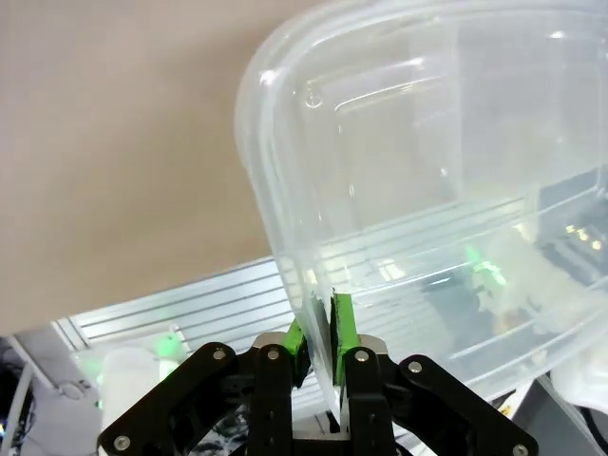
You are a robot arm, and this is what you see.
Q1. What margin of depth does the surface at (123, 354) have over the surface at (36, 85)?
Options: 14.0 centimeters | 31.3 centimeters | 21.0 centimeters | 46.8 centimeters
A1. 31.3 centimeters

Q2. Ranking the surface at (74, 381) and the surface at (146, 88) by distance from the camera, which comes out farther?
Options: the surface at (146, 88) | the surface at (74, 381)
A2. the surface at (74, 381)

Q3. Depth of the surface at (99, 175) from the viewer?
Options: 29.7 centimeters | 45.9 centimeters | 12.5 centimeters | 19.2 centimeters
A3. 29.7 centimeters

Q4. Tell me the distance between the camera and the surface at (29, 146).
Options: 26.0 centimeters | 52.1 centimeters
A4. 26.0 centimeters

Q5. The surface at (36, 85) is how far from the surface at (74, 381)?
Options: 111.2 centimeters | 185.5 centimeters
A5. 185.5 centimeters

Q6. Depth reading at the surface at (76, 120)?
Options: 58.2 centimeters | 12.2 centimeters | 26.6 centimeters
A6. 26.6 centimeters

